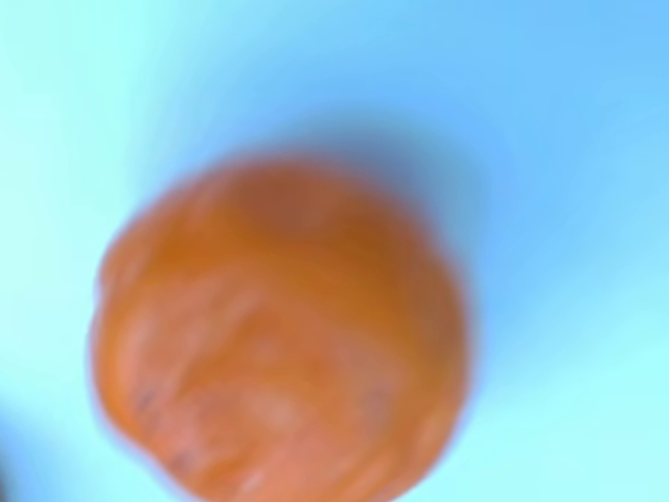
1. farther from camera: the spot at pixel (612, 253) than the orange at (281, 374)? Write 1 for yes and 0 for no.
1
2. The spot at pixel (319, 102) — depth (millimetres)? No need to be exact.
approx. 200mm
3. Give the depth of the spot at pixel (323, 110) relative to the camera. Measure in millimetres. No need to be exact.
approx. 201mm
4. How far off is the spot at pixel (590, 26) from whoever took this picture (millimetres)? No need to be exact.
approx. 193mm
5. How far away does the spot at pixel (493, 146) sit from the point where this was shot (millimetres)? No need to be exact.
approx. 204mm
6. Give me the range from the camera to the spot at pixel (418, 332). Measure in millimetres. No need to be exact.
approx. 182mm
